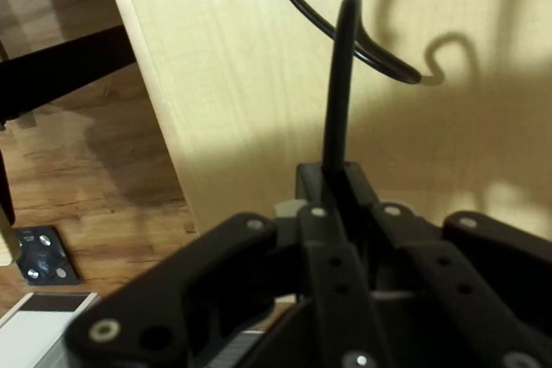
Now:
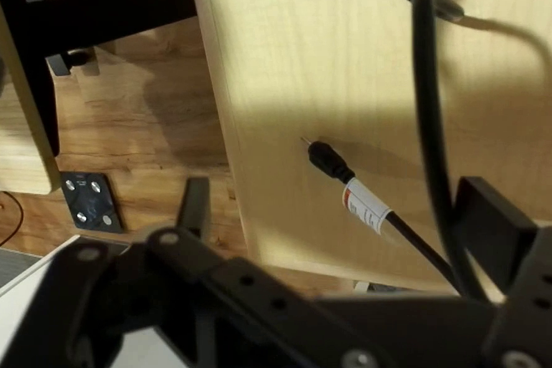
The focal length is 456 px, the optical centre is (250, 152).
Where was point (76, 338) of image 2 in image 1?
on the gripper
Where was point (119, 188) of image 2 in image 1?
[70, 238]
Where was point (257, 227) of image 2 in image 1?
hidden
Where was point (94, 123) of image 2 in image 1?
[36, 175]
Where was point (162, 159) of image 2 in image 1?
[112, 202]
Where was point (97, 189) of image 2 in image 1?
[47, 242]
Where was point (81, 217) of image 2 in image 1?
[32, 273]
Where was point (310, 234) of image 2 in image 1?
hidden
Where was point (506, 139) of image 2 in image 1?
[429, 162]
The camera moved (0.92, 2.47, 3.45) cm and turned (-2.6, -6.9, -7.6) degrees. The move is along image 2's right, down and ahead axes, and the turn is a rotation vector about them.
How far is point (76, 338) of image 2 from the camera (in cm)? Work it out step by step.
In image 1: it moves with the camera, so can't triangulate
Estimated depth: about 8.2 cm
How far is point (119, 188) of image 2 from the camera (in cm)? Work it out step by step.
In image 1: (70, 238)
Lens distortion: small
Corrected for the turn = (70, 238) rotated by (2.6, 6.9, 7.6) degrees = (124, 194)
Parallax in y = 194 - 188 = 6 px, too small to triangulate
Estimated depth: about 183.1 cm
